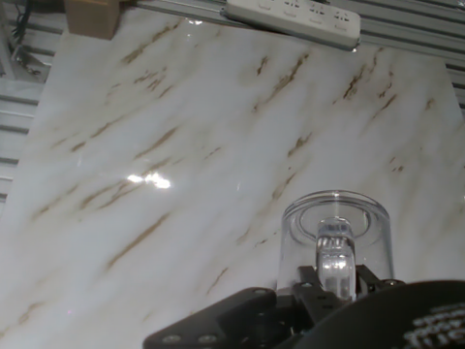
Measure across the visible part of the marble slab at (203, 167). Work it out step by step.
Physical size ≈ 62.8 cm
Edges: (8, 200), (464, 125)
Size in pixels = sqrt((464 - 8)^2 + (200 - 125)^2) = 462 px
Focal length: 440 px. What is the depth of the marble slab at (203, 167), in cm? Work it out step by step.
Distance = focal length * physical size / size in pixels = 440 * 62.8 / 462 = 59.8 cm
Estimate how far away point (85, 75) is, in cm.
58.6
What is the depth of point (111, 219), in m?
0.483
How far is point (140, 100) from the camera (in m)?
0.581
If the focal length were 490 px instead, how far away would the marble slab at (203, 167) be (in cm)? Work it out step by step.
Distance = focal length * physical size / size in pixels = 490 * 62.8 / 462 = 66.6 cm
